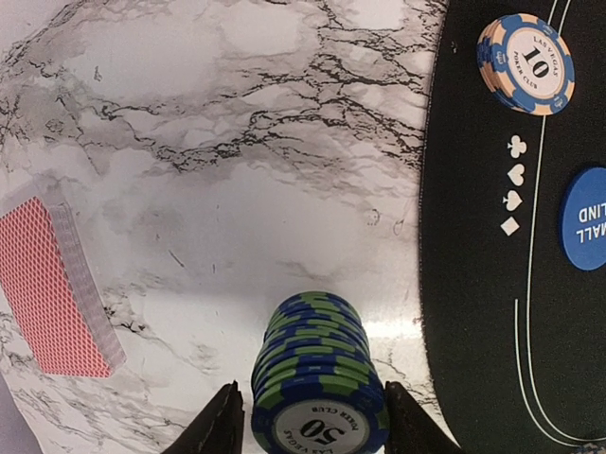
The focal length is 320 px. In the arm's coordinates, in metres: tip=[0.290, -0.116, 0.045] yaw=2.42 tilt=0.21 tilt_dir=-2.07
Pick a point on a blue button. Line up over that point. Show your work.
Blue button: pixel (583, 207)
Spot straight below the gripper: (312, 399)
Offset right in the picture ~ 0.121 m
Offset up in the picture ~ 0.057 m
Picture right, in the arm's axes = (cos(yaw), sin(yaw)) = (cos(2.42), sin(2.42)) = (-0.751, 0.661)
Picture up, in the arm's axes = (-sin(yaw), cos(yaw)) = (-0.661, -0.751)
Move = offset right * picture right + offset up * picture up = 0.121 * (-0.751, 0.661) + 0.057 * (-0.661, -0.751) = (-0.129, 0.037) m
Target = tip + move = (0.290, -0.116) + (-0.129, 0.037) = (0.161, -0.079) m
Length of the move = sqrt((-0.129)**2 + 0.037**2) = 0.134 m
Already lined up (within 0.02 m)? 0.134 >= 0.02, so no
